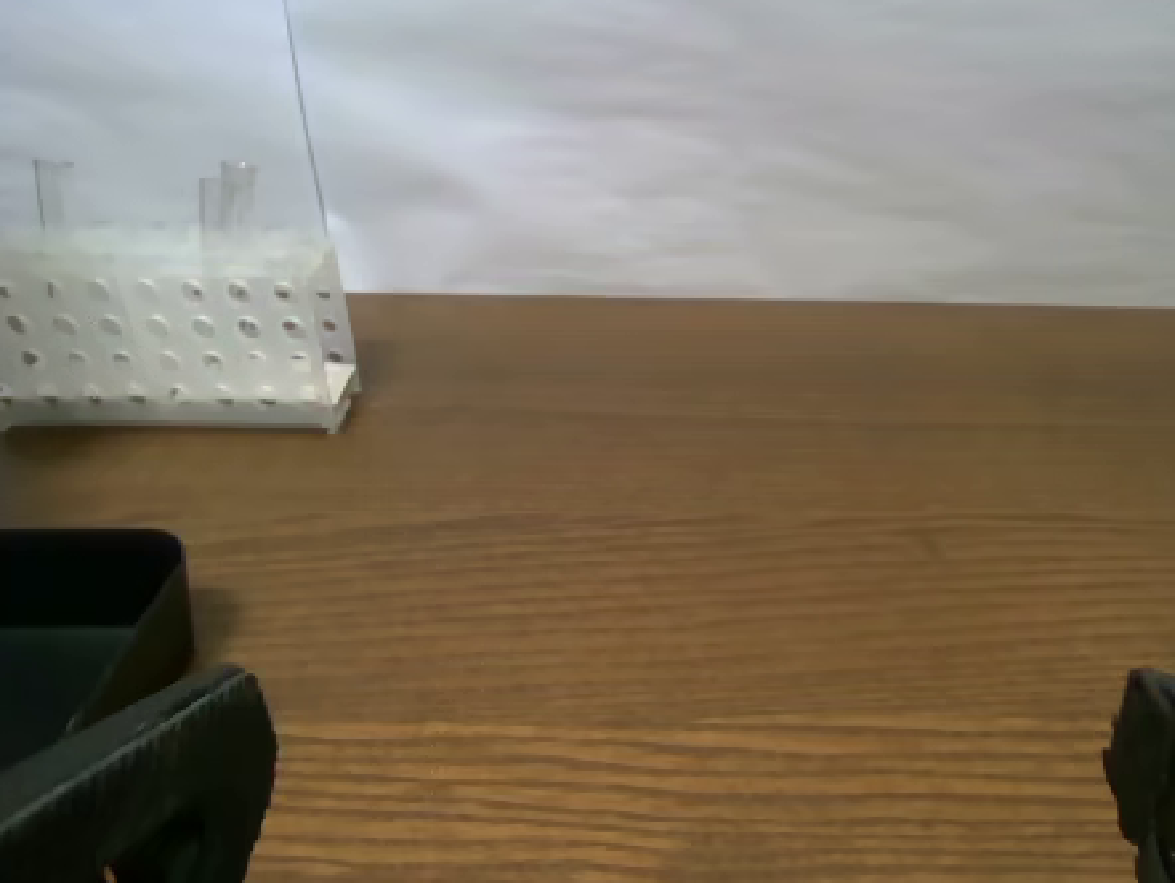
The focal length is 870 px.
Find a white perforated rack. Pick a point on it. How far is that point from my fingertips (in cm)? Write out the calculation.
Where the fingertips would meet: at (689, 720), depth: about 9.9 cm
White perforated rack: at (120, 325), depth: about 42.9 cm
Forward = object depth - fingertip depth = 42.9 - 9.9 = 33.0 cm
Right of the fingertips: about -28.1 cm
Down from the fingertips: about -9.3 cm
Total distance = sqrt(forward^2 + right^2 + down^2) = sqrt(33.0^2 + (-28.1)^2 + (-9.3)^2) = 44.3 cm
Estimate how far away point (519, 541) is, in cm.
39.5
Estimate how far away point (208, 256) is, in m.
0.429
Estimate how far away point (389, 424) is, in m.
0.475
